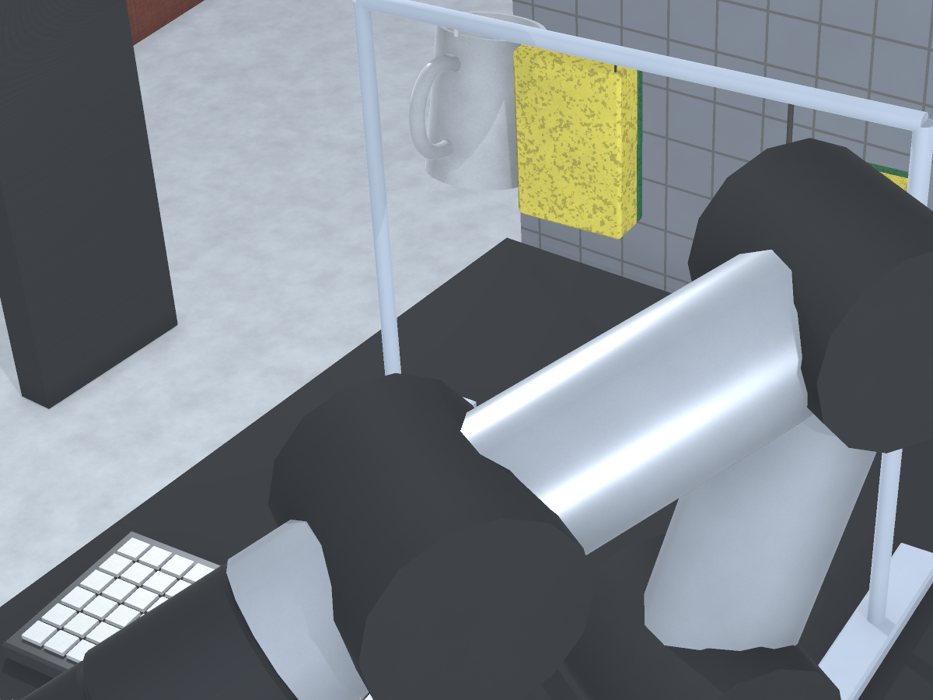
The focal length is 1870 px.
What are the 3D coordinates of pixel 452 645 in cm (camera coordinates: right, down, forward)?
(-0.5, 11.1, 70.2)

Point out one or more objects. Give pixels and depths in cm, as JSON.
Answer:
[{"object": "mug", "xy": [469, 109], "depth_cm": 114.8}]

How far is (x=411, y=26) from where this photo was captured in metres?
4.145

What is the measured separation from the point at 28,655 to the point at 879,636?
21.23 inches

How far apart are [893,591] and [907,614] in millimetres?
20

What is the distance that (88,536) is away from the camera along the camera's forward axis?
271.0 centimetres

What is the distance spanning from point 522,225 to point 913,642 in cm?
60.8

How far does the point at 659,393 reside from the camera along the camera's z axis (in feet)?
2.413

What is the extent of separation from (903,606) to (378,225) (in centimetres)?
42.1

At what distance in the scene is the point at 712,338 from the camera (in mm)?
747

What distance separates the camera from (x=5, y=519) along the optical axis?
275.1 centimetres

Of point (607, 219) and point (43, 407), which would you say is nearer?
point (607, 219)

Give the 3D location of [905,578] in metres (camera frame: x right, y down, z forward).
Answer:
(0.285, 0.148, 1.215)

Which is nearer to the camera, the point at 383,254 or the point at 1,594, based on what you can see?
the point at 383,254

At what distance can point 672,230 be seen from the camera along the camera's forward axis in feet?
5.099

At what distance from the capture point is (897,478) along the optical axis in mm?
1117

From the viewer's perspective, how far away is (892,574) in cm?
121.9

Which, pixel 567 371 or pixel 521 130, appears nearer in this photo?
pixel 567 371
